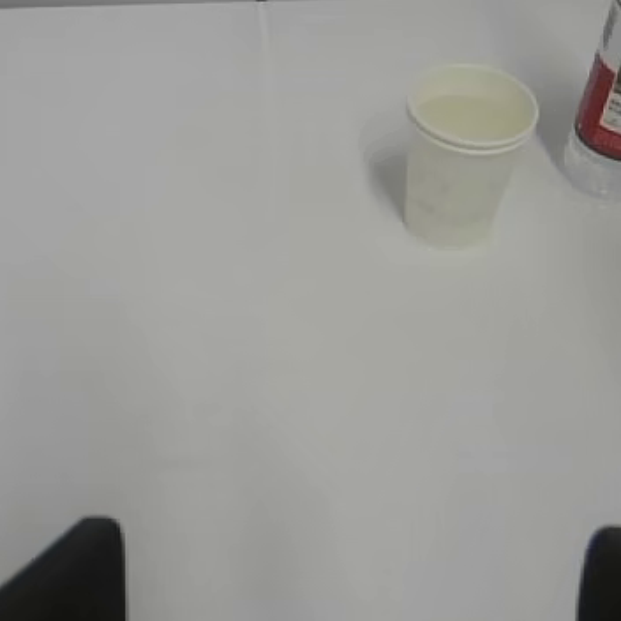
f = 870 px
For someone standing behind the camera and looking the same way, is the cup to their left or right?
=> right
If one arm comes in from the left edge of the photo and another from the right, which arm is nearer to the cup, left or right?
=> right
